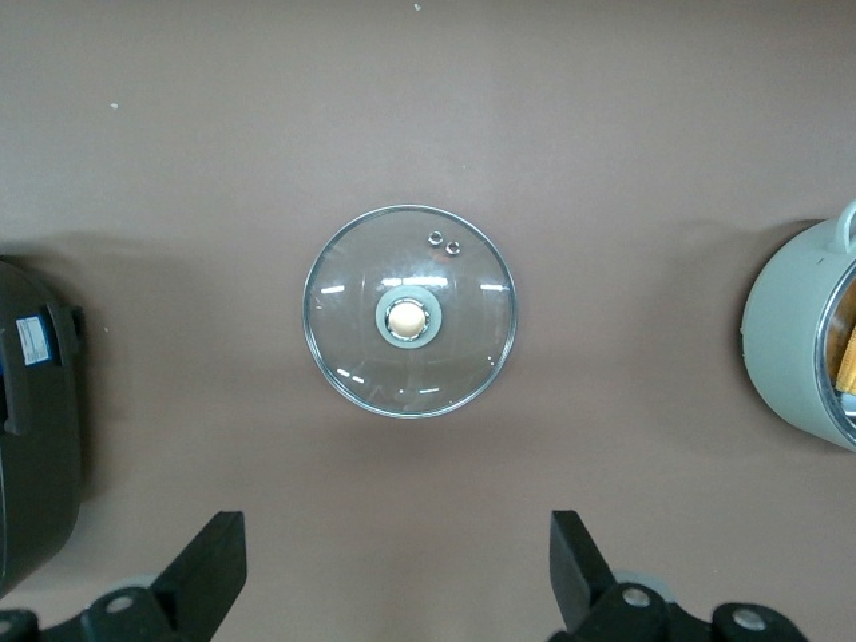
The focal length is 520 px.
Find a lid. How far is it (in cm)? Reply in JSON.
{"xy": [411, 304], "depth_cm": 54.3}
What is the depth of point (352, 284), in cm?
57.4
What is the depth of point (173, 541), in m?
0.62
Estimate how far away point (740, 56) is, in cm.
54.2
